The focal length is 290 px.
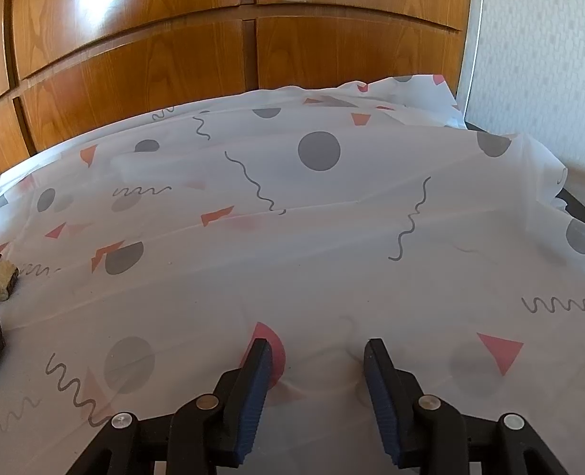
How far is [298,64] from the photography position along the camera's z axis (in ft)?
1.268

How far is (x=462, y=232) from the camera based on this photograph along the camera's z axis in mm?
174

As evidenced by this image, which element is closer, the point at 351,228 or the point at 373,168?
the point at 351,228

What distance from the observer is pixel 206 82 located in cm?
37.2

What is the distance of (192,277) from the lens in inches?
6.15

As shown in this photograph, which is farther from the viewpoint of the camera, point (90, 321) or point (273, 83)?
point (273, 83)

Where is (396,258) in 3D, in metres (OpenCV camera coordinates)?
(0.059, 0.011, 0.160)

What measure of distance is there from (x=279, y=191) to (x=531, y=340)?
0.196 m

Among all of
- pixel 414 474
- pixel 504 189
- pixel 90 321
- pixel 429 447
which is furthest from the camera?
pixel 504 189

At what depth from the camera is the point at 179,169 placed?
0.249m

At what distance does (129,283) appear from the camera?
0.504 ft

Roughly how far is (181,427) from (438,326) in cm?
12.0

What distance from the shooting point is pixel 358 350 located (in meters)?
0.118

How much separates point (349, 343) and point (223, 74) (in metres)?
0.400

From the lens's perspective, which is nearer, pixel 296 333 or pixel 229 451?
pixel 229 451

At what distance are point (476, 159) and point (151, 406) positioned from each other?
0.828ft

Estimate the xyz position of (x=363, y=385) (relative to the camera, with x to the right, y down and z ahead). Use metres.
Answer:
(0.028, 0.060, 0.105)

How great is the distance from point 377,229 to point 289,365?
0.103 meters

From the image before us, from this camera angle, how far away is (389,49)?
390 millimetres

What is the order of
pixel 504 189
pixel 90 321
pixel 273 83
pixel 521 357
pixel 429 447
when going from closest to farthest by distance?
1. pixel 429 447
2. pixel 521 357
3. pixel 90 321
4. pixel 504 189
5. pixel 273 83

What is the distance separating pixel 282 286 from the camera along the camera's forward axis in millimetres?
149

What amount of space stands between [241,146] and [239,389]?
0.615 feet

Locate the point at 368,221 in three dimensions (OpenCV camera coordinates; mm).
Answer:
(49, -11, 185)
